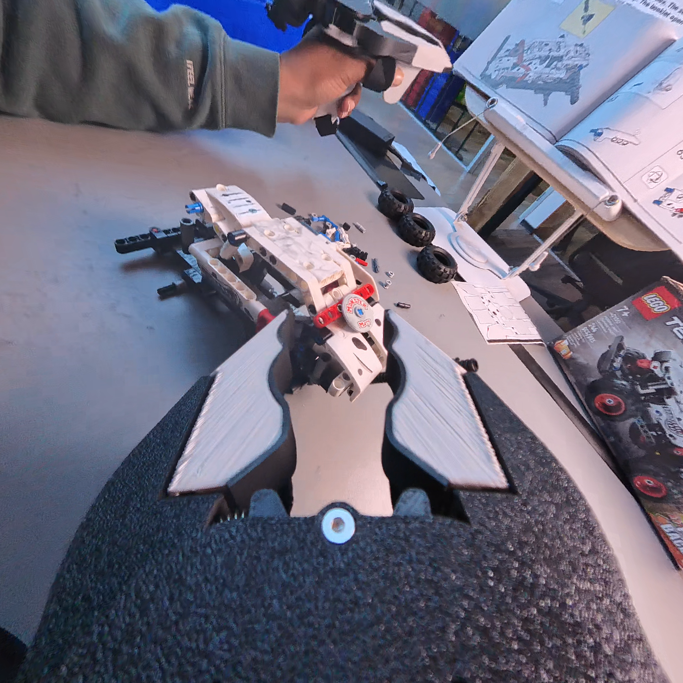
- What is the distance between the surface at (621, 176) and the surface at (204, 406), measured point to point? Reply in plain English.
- Around 43 cm, point to point.
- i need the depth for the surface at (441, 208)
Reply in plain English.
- That's 54 cm.
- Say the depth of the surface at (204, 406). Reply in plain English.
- Maybe 8 cm.
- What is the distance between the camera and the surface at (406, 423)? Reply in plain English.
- It's roughly 8 cm from the lens.
